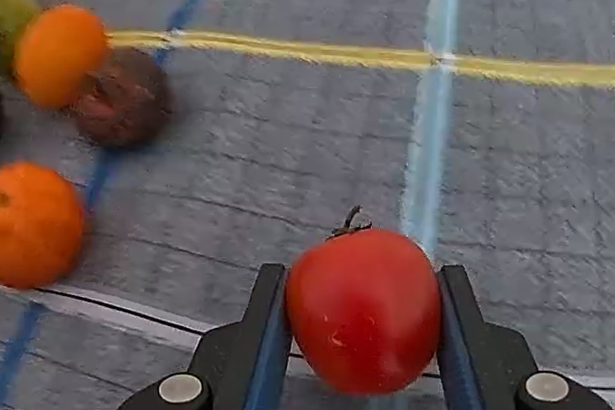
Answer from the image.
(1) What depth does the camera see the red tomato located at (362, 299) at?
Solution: Maybe 3.9 in.
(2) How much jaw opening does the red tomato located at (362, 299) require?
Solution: Around 1.1 in, I'd say.
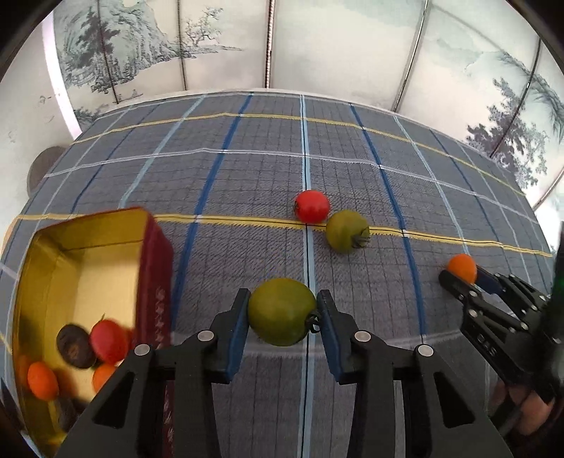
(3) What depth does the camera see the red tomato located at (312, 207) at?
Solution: Maybe 7.1 in.
